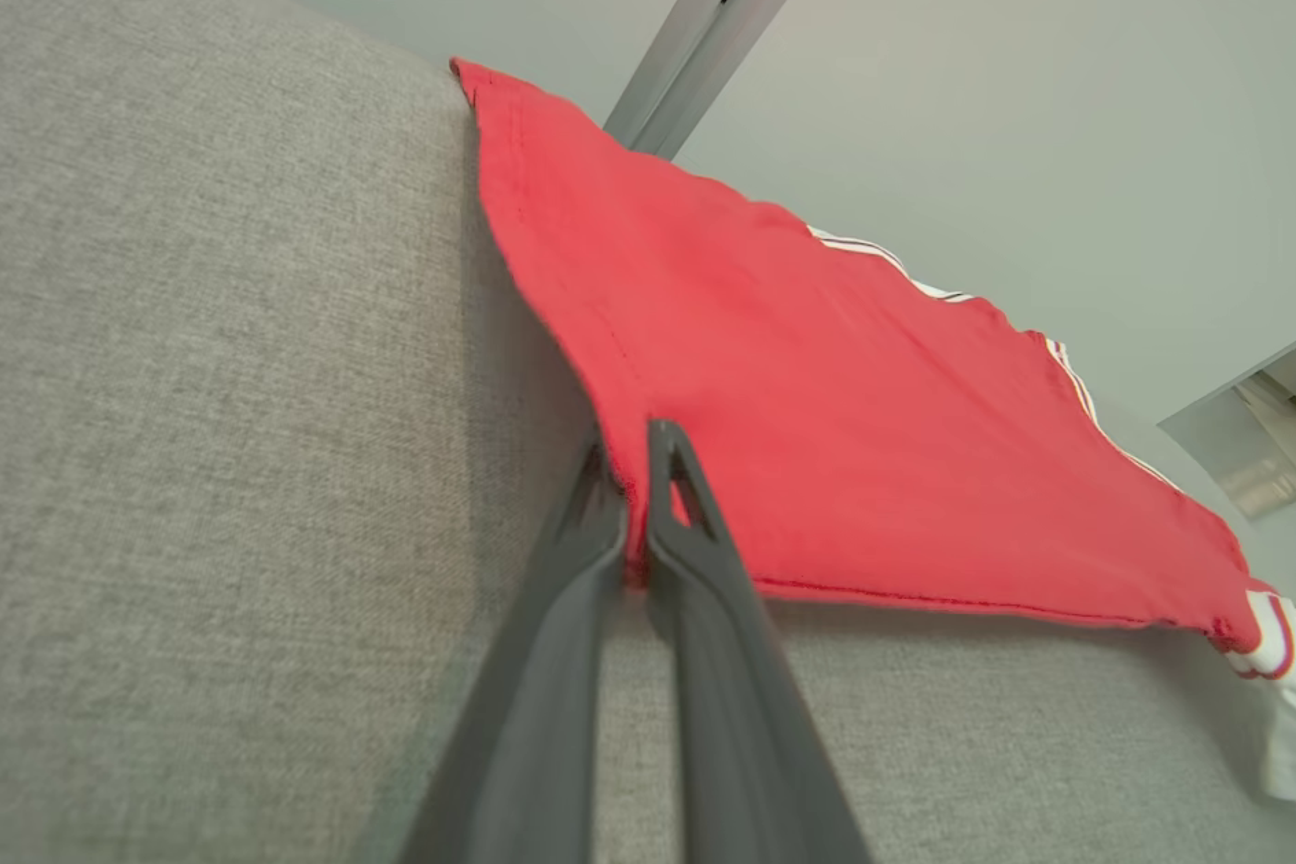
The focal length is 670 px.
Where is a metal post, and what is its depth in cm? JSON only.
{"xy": [709, 30], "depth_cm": 54.2}
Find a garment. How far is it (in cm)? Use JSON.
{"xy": [834, 455], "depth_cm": 20.0}
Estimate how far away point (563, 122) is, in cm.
25.3
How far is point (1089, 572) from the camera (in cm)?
23.0
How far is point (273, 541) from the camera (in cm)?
11.4
